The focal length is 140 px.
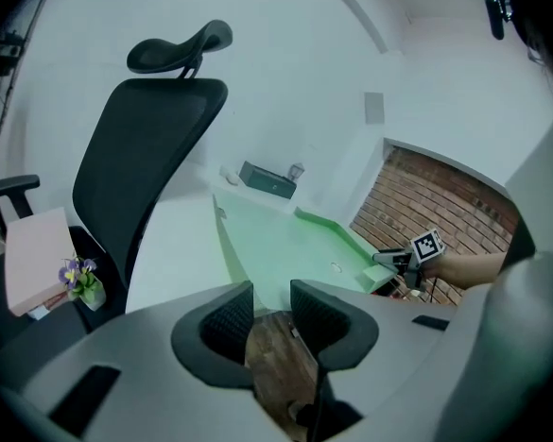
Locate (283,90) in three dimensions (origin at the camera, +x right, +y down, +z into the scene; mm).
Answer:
(38, -596, 504)

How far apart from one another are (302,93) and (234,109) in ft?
1.147

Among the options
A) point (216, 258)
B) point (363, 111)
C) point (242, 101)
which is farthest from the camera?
point (363, 111)

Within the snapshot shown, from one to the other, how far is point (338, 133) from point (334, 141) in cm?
6.2

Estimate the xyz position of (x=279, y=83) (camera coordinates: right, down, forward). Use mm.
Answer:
(21, -613, 478)

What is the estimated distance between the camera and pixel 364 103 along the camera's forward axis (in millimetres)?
728

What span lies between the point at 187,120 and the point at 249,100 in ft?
1.464

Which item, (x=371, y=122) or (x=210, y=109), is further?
(x=371, y=122)

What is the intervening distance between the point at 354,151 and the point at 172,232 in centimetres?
114.7

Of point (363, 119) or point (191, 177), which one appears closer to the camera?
point (191, 177)

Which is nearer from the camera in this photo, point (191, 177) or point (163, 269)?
point (163, 269)

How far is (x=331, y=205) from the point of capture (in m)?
1.031

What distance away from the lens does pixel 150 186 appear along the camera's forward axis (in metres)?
0.185

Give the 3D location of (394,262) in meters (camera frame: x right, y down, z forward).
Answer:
(0.330, 0.118, 0.333)

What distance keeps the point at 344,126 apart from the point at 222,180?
0.841 m

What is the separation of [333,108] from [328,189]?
21.40 inches

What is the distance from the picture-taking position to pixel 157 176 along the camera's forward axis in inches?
7.30

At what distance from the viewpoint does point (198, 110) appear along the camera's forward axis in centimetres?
18.2

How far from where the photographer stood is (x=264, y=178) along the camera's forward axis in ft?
1.862

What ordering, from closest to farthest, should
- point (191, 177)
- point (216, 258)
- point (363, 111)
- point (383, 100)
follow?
point (216, 258) < point (191, 177) < point (383, 100) < point (363, 111)

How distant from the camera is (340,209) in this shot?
3.193 ft

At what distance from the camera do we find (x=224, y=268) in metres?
0.166

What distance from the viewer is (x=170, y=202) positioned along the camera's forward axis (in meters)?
0.224
